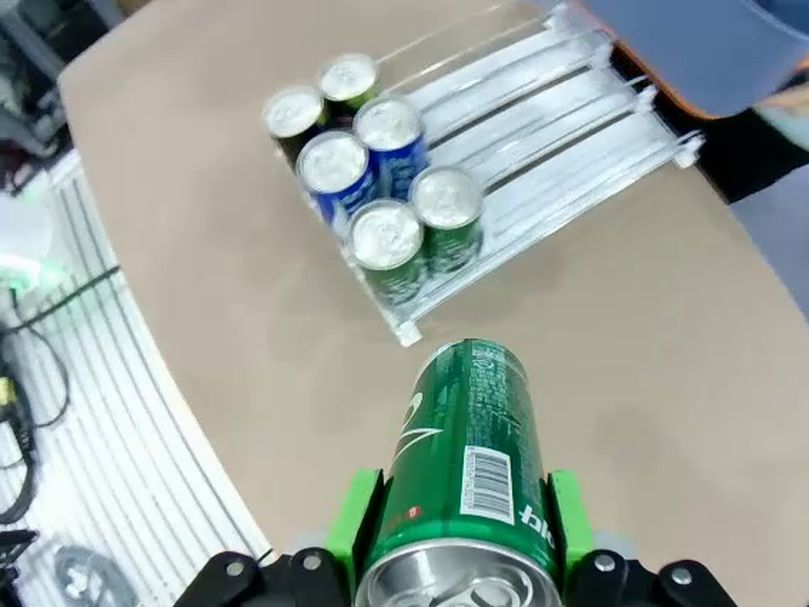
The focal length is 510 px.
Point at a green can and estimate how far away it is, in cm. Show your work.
Location: (447, 196)
Edge pixels: (424, 224), (481, 208)
Span in the image = sqrt((481 - 424)**2 + (224 - 208)**2) = 59 px
Actual span ~ 4.1 cm
Distance = focal length * actual span / span in the image = 510 * 4.1 / 59 = 35.4 cm
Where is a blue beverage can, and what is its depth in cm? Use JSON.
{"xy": [336, 174], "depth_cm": 35.1}
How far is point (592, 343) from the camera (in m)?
0.474
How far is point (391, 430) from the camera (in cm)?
46.5
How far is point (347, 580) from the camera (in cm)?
10.5
